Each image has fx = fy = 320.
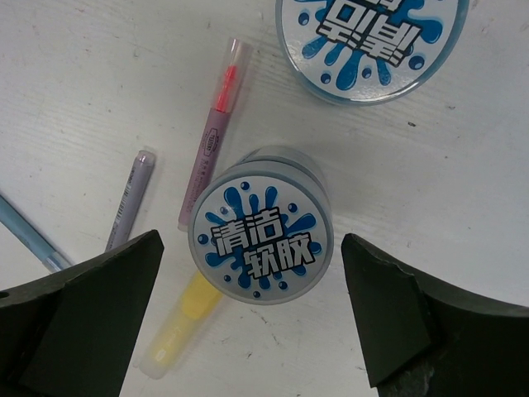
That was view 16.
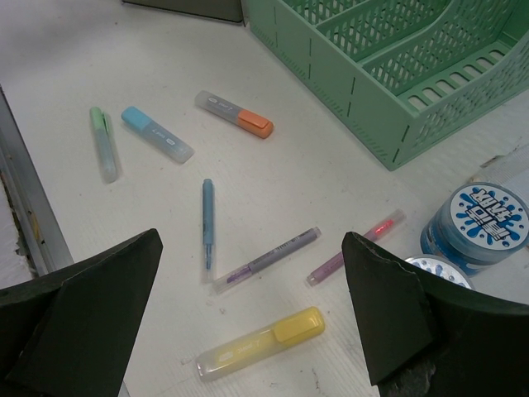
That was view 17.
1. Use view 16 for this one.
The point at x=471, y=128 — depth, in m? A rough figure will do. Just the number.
0.18
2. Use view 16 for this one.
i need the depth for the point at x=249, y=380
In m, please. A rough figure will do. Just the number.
0.25
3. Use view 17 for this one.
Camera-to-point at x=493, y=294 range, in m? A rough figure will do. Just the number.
0.30
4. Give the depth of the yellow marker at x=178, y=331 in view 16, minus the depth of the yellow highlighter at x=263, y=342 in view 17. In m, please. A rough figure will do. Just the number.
-0.05
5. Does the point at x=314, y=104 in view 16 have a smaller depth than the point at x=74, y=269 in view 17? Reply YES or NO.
NO.
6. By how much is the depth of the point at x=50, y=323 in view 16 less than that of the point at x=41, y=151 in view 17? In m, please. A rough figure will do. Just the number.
0.36
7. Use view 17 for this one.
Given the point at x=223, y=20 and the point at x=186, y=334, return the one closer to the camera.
point at x=186, y=334
